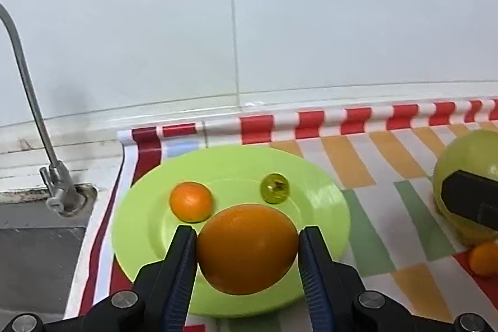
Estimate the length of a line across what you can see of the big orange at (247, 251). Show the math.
Physical size ≈ 3.1 cm
Edges: (247, 204), (247, 294)
Apparent size = 294 - 204 = 90 px
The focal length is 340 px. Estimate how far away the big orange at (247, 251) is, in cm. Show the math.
Depth = focal length · physical size / apparent size = 340 · 3.1 / 90 = 11.7 cm
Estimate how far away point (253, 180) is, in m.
0.366
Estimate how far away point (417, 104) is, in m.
0.439
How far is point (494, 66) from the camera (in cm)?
44.9
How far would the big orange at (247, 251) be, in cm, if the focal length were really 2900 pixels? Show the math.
Depth = focal length · physical size / apparent size = 2900 · 3.1 / 90 = 99.9 cm
